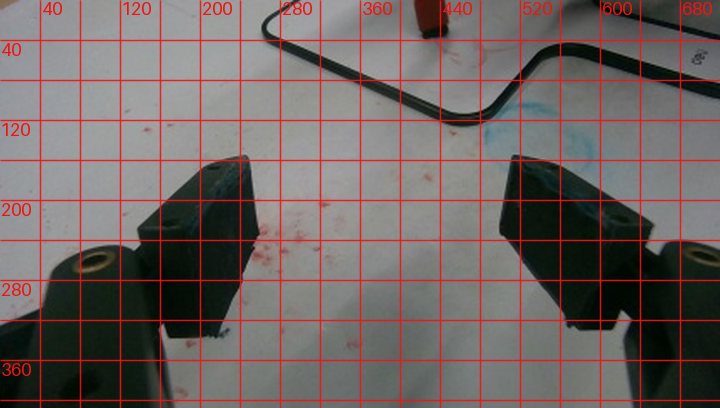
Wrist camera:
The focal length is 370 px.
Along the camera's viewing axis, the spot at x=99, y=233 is 15.7 cm out.
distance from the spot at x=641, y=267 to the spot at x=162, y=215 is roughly 9.8 cm
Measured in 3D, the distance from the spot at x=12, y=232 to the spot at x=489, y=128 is 21.9 cm.
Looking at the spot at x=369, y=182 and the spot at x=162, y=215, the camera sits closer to the spot at x=162, y=215.
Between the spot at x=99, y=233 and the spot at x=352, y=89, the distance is 13.6 cm.
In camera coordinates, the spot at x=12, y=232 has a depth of 16.2 cm.
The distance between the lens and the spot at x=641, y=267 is 7.2 cm.
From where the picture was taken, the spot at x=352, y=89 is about 19.5 cm away.
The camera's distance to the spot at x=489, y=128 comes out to 17.0 cm.
